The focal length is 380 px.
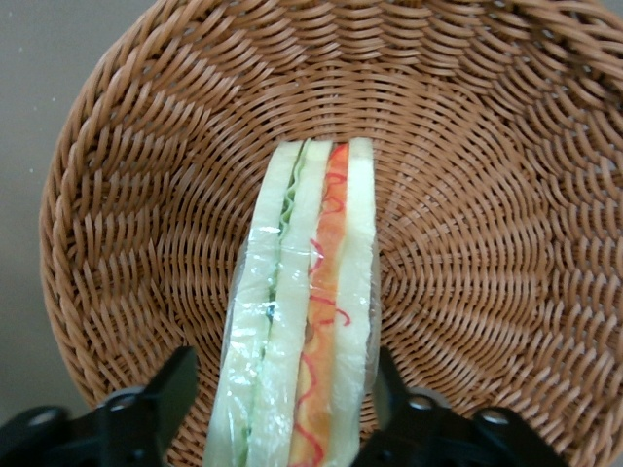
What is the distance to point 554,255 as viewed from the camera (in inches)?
7.89

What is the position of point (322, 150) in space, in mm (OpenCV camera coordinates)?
(4, -41, 174)

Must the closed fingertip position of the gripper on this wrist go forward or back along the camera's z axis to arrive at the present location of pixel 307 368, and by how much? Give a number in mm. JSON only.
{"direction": "back", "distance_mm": 39}

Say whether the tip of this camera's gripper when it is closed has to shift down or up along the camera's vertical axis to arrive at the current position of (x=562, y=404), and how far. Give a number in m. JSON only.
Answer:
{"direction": "down", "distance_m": 0.033}

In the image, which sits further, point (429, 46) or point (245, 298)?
point (429, 46)

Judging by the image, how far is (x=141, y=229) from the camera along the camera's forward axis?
20.4 cm

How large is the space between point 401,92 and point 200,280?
149mm

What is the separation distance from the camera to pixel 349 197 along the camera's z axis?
157mm

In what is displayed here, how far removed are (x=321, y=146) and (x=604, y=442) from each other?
7.49 inches

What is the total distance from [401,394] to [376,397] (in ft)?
0.081

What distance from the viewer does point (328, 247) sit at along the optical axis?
0.144 meters

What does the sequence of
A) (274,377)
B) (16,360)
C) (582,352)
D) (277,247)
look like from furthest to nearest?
(16,360) > (582,352) > (277,247) > (274,377)

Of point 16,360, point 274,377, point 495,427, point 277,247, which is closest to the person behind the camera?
point 495,427

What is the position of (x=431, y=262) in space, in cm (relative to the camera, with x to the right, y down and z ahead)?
(6.5, 1.3, 20.8)

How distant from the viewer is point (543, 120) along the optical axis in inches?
6.89

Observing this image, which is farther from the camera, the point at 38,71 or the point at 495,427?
the point at 38,71

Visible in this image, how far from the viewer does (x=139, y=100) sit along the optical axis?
0.164 m

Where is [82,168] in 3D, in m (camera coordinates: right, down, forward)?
(-0.102, -0.031, 0.165)

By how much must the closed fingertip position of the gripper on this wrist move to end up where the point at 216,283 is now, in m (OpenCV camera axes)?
(-0.044, -0.027, 0.052)

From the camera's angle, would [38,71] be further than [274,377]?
Yes

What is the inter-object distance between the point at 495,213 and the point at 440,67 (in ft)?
0.264

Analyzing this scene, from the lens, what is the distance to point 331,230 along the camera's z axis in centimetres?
14.8

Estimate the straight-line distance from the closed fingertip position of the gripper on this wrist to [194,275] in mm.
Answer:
84

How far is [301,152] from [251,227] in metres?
0.046

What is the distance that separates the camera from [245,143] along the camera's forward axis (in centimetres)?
19.9

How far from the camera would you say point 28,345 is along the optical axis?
24.1 cm

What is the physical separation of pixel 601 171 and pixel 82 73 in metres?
0.264
